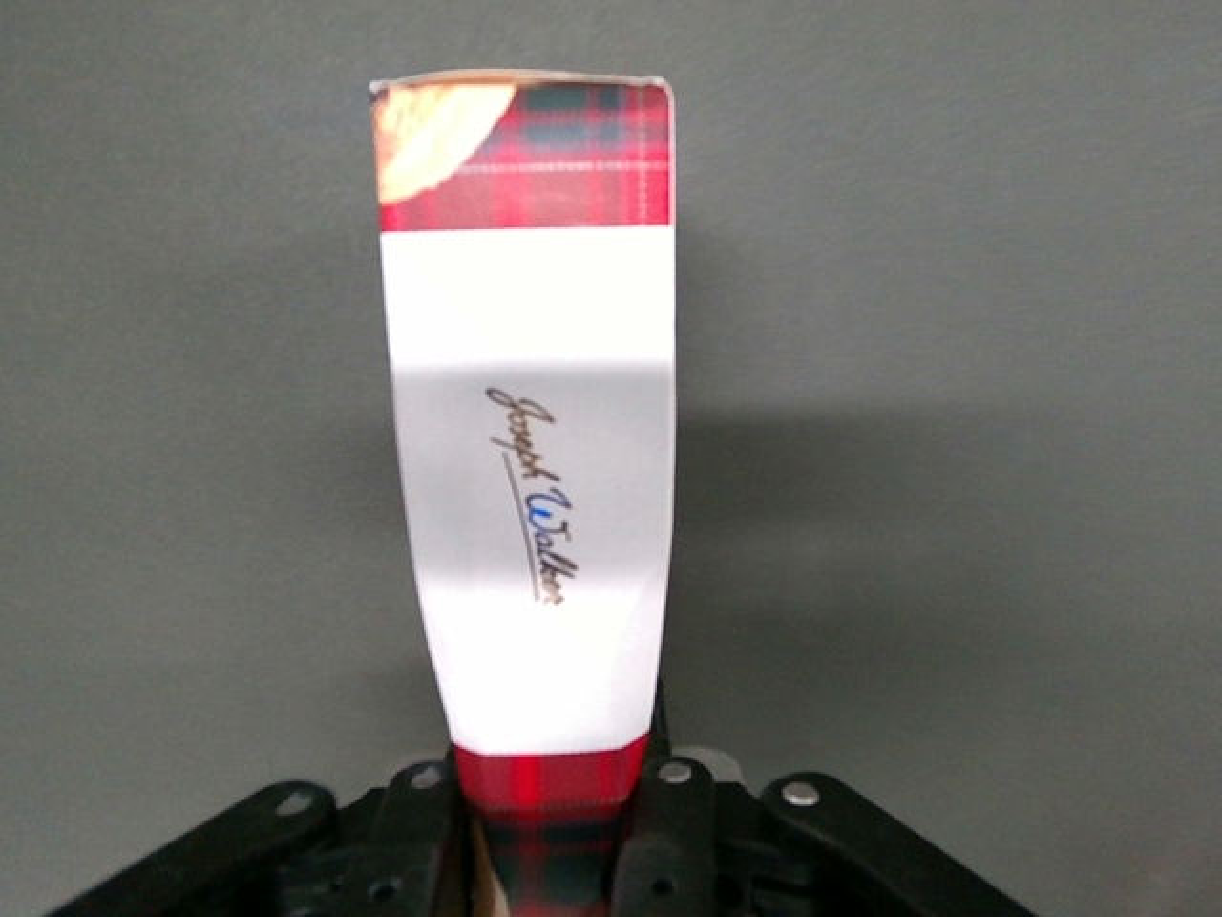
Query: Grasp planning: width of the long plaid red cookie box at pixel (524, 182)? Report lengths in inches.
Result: 1.4 in
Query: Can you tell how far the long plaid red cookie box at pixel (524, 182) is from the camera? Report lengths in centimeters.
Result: 8.6 cm
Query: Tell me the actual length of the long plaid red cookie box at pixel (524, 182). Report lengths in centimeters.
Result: 9.8 cm
